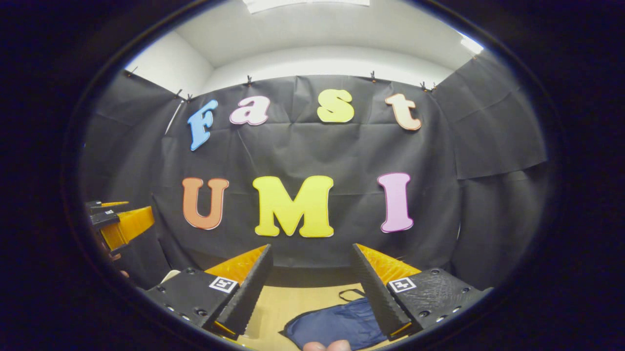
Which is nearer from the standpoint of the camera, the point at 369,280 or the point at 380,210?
the point at 369,280

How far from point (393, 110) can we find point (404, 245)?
765mm

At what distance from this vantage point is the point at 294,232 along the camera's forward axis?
0.619 meters

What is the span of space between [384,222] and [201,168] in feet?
2.920

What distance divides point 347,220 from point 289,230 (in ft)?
0.802

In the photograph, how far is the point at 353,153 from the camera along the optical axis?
0.654m

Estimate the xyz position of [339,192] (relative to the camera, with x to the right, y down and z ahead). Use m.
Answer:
(0.106, 0.058, 0.639)

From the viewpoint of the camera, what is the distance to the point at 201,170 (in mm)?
617

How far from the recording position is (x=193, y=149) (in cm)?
61.8

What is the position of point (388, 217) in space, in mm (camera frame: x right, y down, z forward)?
(325, 187, 613)

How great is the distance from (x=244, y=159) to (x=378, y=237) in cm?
70.0

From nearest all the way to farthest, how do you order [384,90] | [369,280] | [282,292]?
1. [369,280]
2. [282,292]
3. [384,90]

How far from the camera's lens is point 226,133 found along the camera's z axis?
63.2cm

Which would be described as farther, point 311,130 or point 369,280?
point 311,130

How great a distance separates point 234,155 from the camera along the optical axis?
2.051 ft

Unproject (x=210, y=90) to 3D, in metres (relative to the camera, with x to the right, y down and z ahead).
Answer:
(-0.657, -0.641, 0.672)

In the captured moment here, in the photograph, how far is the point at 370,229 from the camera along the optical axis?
611 mm

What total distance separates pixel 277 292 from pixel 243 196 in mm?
557

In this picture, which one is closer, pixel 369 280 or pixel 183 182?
pixel 369 280

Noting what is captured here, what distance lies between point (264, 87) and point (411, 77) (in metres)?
1.048

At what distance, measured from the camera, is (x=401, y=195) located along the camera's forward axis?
0.623 metres

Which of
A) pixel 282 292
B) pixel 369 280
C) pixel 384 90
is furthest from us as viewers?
pixel 384 90

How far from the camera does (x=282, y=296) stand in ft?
1.723
